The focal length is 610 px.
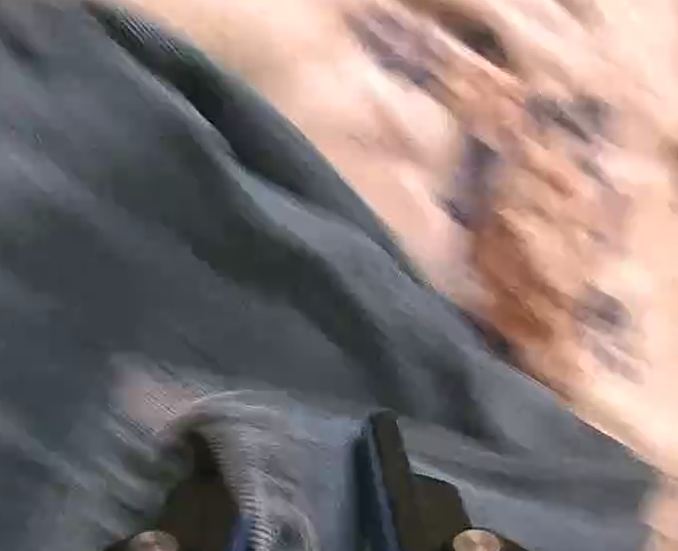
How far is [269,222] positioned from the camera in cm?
16.4

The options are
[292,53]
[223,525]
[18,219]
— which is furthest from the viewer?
[292,53]

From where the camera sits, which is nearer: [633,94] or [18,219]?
[18,219]

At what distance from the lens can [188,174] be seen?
0.152 metres

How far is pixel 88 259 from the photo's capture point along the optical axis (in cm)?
14.2

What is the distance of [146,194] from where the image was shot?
0.148 meters

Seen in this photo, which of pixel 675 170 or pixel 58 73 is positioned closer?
pixel 58 73

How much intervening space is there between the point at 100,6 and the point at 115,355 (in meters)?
0.093

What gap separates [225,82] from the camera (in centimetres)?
16.1

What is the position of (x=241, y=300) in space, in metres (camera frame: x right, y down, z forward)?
(-0.027, 0.007, 0.165)

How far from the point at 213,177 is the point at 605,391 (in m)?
0.236

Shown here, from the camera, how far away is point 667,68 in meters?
0.350

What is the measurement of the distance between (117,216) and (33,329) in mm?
35

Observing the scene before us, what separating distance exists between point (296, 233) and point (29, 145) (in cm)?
7.5

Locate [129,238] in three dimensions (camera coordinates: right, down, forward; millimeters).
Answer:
(-53, -9, 147)

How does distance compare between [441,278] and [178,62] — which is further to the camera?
[441,278]

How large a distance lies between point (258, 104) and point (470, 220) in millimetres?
99

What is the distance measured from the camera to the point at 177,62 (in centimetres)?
15.4

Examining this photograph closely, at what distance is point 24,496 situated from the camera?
0.128 m

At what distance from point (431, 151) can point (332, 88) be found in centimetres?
4.7

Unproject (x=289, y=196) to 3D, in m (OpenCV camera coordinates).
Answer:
(-0.014, -0.023, 0.173)

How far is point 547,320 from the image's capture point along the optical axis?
0.258 meters

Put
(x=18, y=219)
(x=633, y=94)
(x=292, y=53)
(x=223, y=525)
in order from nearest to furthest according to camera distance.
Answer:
1. (x=223, y=525)
2. (x=18, y=219)
3. (x=292, y=53)
4. (x=633, y=94)
